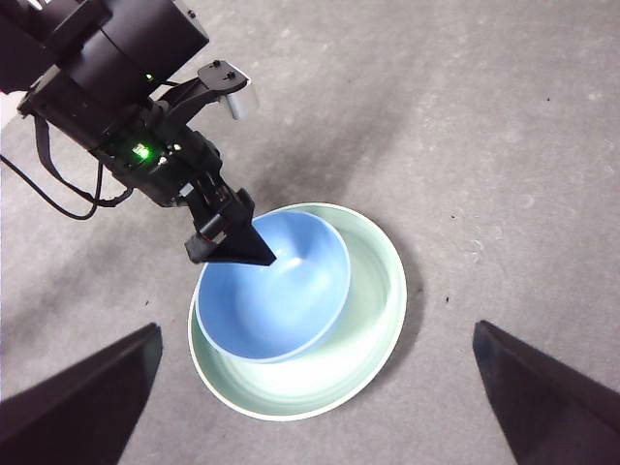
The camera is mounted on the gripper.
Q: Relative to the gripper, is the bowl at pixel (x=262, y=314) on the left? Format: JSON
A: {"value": true}
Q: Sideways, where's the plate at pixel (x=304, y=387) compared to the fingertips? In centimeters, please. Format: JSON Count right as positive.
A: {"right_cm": -1.1}
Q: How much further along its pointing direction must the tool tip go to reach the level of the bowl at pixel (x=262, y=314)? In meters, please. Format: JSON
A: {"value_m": 0.241}
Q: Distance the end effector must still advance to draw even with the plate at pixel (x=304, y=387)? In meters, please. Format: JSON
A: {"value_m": 0.187}
